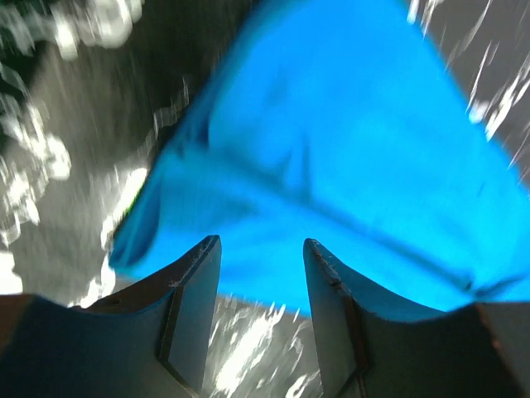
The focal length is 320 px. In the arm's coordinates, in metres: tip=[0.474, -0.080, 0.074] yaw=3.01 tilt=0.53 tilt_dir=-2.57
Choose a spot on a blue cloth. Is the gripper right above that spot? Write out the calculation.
Blue cloth: pixel (330, 133)
Spot straight below the gripper: (223, 188)
Error right in the picture ≈ 0.070 m
Error up in the picture ≈ 0.026 m
Picture right, in the arm's axes = (cos(yaw), sin(yaw)) = (cos(3.01), sin(3.01)) = (-0.991, 0.131)
Picture up, in the arm's axes = (-sin(yaw), cos(yaw)) = (-0.131, -0.991)
Move = error right × picture right + error up × picture up = 0.070 × (-0.991, 0.131) + 0.026 × (-0.131, -0.991) = (-0.073, -0.017) m
Target = tip + move = (0.474, -0.080) + (-0.073, -0.017) = (0.401, -0.097) m
Distance to move = √((-0.073)² + (-0.017)²) = 0.075 m
Lined up (within 0.02 m)? 0.075 ≥ 0.02, so no
